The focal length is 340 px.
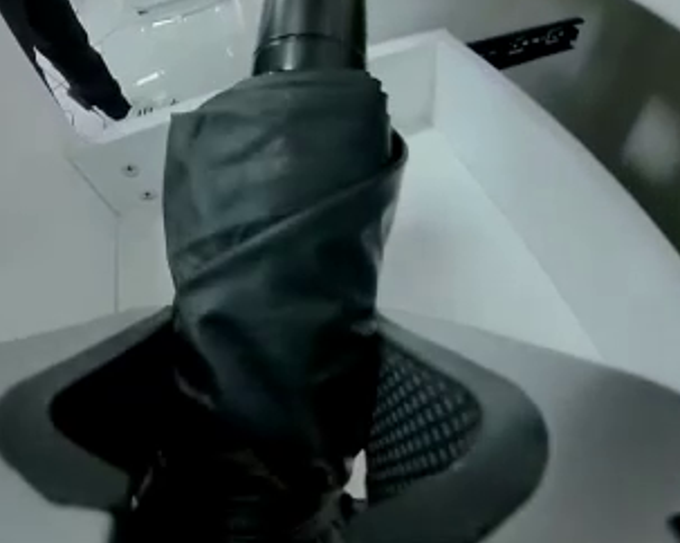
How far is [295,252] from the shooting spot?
8.3 cm

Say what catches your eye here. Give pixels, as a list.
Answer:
- open white drawer [503,182]

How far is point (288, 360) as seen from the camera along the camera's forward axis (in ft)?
0.297

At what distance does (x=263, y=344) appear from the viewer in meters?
0.088

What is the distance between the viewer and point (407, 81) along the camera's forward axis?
28.8cm
